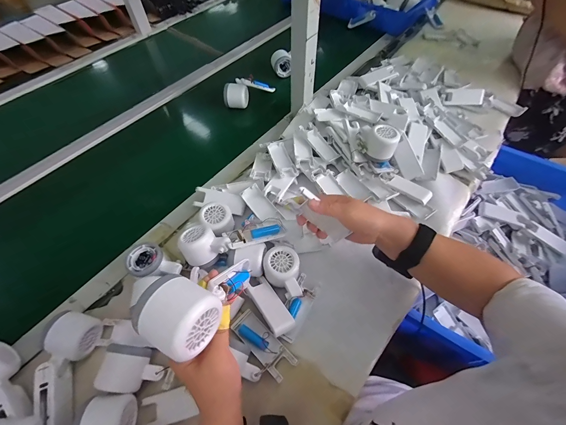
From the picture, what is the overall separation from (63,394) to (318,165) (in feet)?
1.765

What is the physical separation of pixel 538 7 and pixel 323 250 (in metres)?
0.710

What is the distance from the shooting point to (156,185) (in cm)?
63.6

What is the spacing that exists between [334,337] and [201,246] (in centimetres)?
25.0

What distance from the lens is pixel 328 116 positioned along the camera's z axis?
611 mm

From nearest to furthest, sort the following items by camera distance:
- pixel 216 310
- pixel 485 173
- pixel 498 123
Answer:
pixel 216 310
pixel 485 173
pixel 498 123

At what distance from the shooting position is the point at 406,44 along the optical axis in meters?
0.843

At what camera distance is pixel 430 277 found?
38.2cm

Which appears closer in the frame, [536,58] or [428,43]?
[536,58]

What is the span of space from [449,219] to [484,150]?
0.206 m

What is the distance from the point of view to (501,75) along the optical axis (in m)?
0.773

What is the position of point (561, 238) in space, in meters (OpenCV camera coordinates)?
(0.643, 0.059, 0.633)

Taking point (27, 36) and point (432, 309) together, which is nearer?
point (432, 309)

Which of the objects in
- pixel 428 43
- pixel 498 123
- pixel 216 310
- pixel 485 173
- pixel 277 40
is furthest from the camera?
pixel 428 43

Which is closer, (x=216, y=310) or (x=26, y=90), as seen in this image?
(x=216, y=310)

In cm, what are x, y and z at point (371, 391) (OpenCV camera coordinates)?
(14.3, 28.9, 44.4)

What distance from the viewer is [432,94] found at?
2.085ft

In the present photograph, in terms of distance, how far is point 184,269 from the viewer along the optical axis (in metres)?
0.471

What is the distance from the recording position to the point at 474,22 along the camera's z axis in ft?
3.028

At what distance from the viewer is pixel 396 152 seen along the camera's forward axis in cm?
57.3

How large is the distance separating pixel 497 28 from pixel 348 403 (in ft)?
3.798

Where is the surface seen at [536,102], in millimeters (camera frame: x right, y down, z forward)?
(673, -291, 728)

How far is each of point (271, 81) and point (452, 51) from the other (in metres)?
0.551
